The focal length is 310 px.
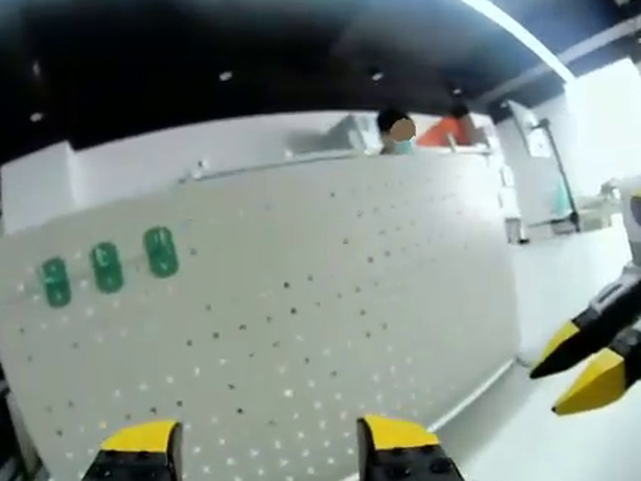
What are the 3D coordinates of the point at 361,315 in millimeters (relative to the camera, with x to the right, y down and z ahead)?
(45, 79, 328)

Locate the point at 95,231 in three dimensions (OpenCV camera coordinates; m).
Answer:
(-0.192, -0.013, 0.222)

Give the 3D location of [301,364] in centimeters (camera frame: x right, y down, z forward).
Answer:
(-1.6, 12.0, 28.9)

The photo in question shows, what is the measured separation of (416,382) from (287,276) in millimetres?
217

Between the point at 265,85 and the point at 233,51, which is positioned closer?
the point at 233,51

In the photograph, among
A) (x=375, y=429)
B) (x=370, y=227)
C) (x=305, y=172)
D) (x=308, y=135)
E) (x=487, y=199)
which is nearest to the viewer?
(x=375, y=429)

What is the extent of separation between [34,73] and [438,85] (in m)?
4.083

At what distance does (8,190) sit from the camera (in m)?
1.689

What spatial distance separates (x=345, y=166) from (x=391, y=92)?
3.461 m

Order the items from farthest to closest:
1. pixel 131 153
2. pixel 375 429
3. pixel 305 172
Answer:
pixel 131 153 → pixel 305 172 → pixel 375 429

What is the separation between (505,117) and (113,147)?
5.440m

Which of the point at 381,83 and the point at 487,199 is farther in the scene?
the point at 381,83

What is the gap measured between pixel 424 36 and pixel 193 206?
3.320 metres

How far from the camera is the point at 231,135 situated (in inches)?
108.21

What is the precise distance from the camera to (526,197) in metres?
4.099

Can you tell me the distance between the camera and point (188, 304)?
0.824 feet

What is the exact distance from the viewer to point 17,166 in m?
1.748

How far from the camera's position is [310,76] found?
2651 mm

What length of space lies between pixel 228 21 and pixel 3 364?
7.785 feet

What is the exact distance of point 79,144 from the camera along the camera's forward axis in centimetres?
208.0

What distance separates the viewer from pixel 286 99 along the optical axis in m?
2.827

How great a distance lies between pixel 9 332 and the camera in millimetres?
167

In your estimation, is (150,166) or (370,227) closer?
(370,227)
